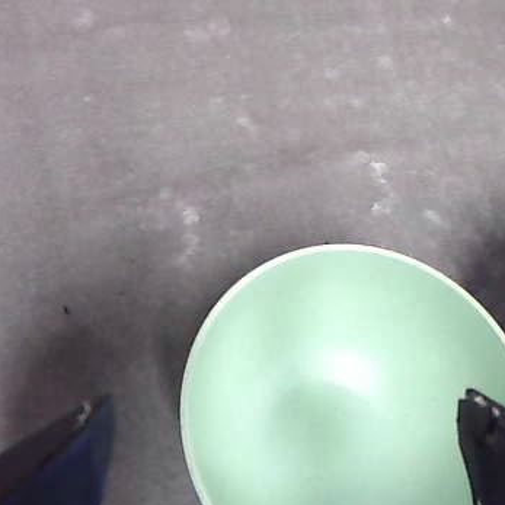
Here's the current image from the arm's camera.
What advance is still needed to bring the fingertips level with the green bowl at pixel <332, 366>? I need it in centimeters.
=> 18.7 cm
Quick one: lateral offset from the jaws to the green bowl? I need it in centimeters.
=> 2.3 cm right
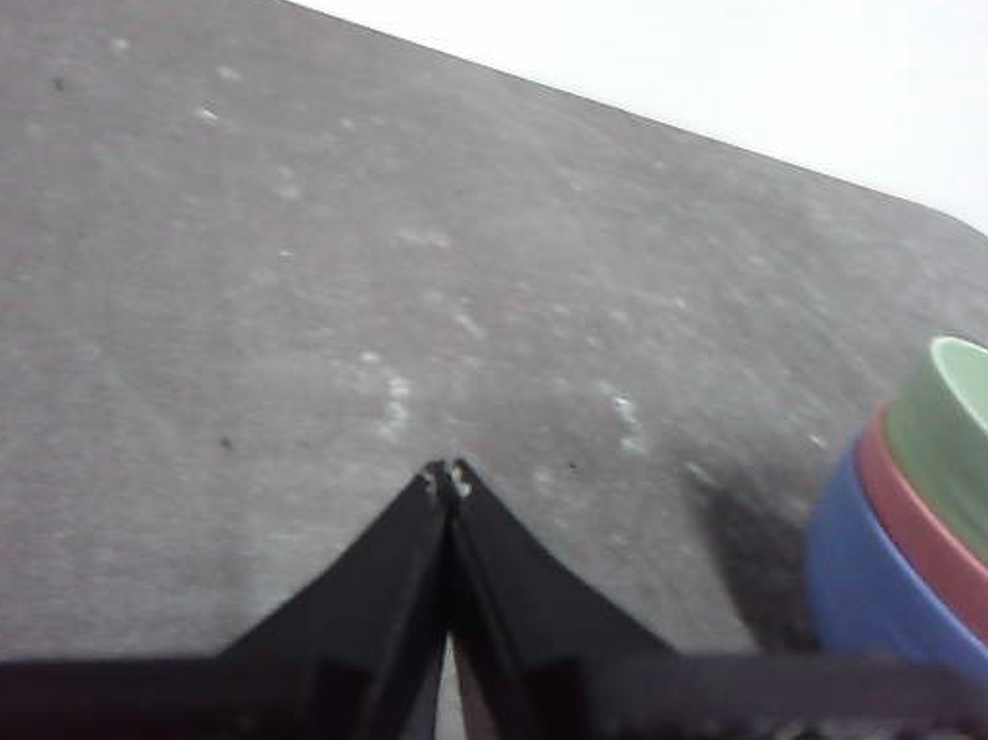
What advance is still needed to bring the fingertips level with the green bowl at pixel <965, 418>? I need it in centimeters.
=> 11.9 cm
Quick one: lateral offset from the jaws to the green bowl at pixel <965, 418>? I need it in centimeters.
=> 15.5 cm right
